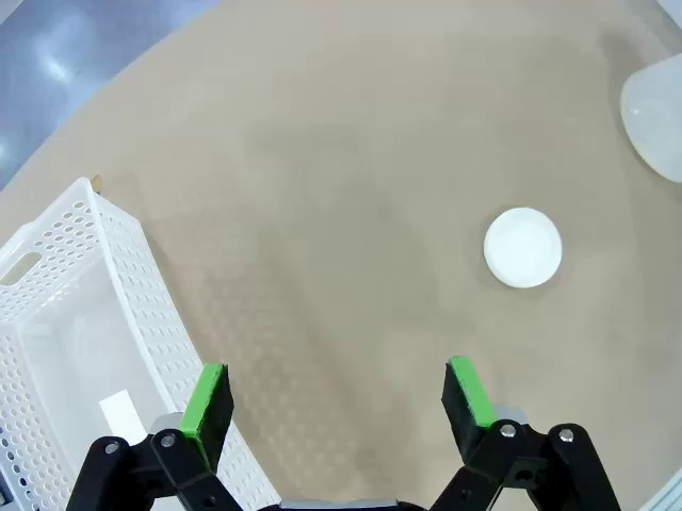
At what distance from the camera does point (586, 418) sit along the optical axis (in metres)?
0.22

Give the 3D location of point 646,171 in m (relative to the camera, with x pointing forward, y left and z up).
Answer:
(0.241, -0.254, 0.075)

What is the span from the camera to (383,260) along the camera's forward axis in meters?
0.25

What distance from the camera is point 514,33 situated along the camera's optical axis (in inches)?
10.49

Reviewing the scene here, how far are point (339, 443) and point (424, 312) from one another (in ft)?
0.35

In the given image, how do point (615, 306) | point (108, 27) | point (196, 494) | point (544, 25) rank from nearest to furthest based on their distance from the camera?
point (196, 494)
point (615, 306)
point (544, 25)
point (108, 27)

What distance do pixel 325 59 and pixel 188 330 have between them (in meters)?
0.23

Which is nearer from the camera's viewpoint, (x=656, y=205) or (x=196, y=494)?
(x=196, y=494)

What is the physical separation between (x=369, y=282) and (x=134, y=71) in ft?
0.96

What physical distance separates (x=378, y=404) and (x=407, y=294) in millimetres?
75

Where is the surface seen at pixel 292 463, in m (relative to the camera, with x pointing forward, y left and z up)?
(0.242, 0.033, -0.140)

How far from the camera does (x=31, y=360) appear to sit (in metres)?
0.27

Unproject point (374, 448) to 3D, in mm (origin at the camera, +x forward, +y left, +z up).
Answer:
(238, -23, -125)

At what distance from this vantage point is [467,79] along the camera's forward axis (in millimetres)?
264

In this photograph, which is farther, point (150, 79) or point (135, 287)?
point (150, 79)

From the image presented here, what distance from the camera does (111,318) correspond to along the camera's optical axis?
26.6 cm

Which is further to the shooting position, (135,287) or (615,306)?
(615,306)

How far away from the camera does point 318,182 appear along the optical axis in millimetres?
264

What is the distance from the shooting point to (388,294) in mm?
250

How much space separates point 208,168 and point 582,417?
334 mm

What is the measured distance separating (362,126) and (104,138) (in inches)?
9.03

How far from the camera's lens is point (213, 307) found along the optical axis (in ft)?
0.85

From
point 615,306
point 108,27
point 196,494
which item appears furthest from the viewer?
point 108,27
